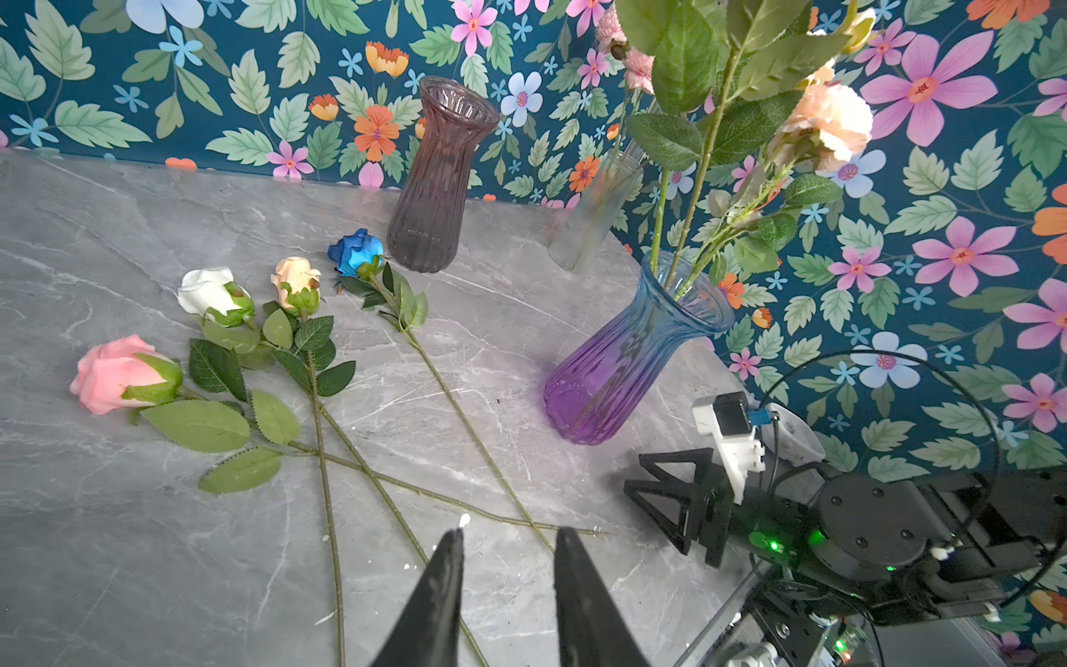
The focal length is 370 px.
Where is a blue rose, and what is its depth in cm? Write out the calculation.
Pixel: (357, 248)
Edge pixels: (336, 265), (377, 237)
Apparent size = √((377 − 336)² + (265 − 237)²) = 50 px
Real size ≈ 5.7 cm
Distance from the camera = focal length × real size / apparent size = 370 × 5.7 / 50 = 42.2 cm
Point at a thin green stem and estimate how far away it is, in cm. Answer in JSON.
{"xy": [735, 51], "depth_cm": 20.8}
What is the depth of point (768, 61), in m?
0.216
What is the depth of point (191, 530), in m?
0.273
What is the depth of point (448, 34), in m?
0.555
